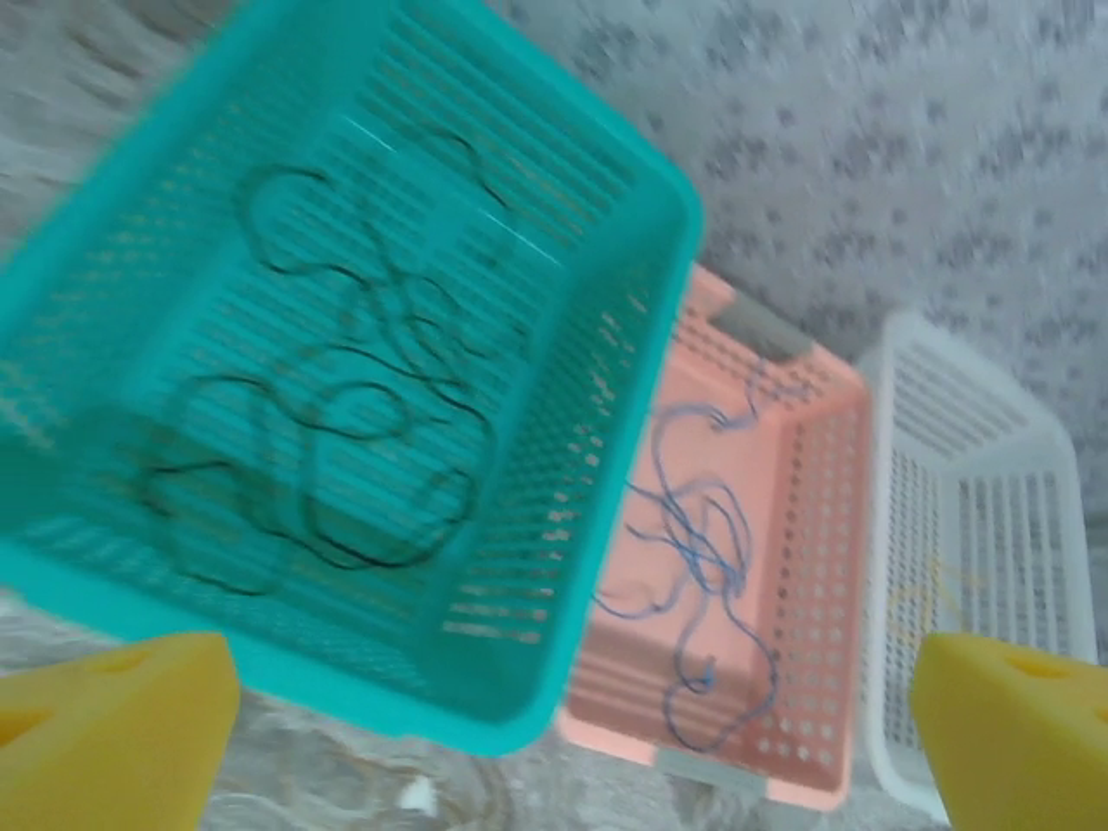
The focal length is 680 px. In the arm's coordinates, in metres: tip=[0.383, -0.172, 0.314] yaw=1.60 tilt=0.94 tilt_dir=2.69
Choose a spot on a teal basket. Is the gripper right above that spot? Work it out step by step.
Teal basket: at (333, 338)
Spot straight below the gripper: (292, 667)
Gap right in the picture: about 0.019 m
Gap up in the picture: about 0.179 m
Picture right, in the arm's axes = (cos(yaw), sin(yaw)) = (cos(1.60), sin(1.60)) = (-0.029, 1.000)
Picture up, in the arm's axes = (-sin(yaw), cos(yaw)) = (-1.000, -0.029)
Move = gap right * picture right + gap up * picture up = 0.019 * (-0.029, 1.000) + 0.179 * (-1.000, -0.029) = (-0.180, 0.014) m
Goal = tip + move = (0.383, -0.172) + (-0.180, 0.014) = (0.203, -0.158) m
Length of the move = sqrt((-0.180)^2 + 0.014^2) = 0.181 m
Lined up (within 0.02 m)? 0.181 >= 0.02, so no
